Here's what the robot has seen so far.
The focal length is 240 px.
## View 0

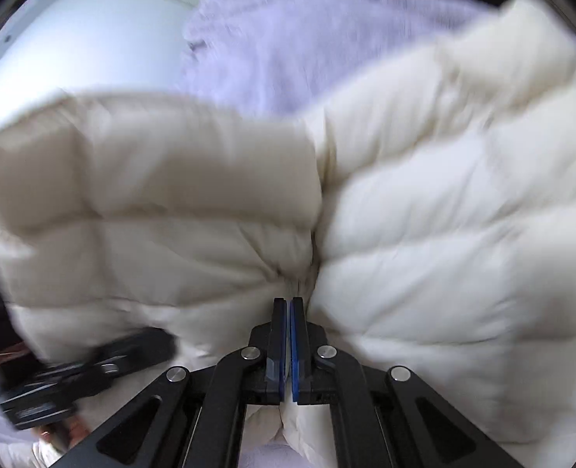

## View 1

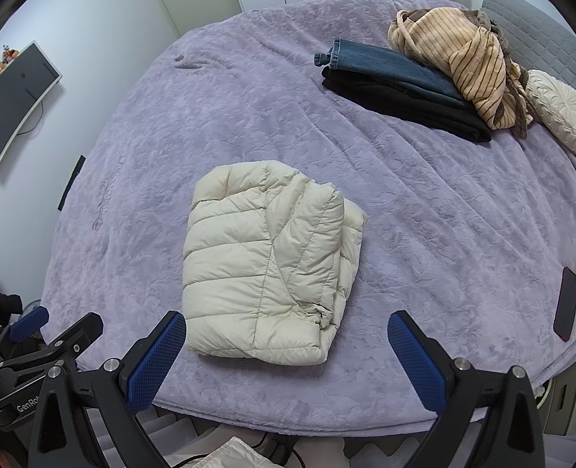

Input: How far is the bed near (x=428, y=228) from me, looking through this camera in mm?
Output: 305 mm
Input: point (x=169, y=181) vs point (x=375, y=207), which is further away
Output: point (x=169, y=181)
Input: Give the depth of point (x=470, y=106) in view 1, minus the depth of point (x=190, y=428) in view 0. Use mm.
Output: 299 mm
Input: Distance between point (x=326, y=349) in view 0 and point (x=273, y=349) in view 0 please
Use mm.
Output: 20 mm
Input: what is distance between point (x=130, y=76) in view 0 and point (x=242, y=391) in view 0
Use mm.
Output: 1934 mm
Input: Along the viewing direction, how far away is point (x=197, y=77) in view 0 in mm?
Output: 517 mm
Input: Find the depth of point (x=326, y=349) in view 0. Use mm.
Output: 79 mm
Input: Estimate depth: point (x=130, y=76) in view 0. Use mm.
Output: 1140 mm
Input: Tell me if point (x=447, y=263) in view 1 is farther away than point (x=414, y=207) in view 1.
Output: no
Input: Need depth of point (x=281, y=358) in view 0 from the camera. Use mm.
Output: 77 mm
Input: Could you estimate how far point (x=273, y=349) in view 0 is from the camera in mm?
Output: 81 mm
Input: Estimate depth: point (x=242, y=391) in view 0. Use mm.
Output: 62 mm
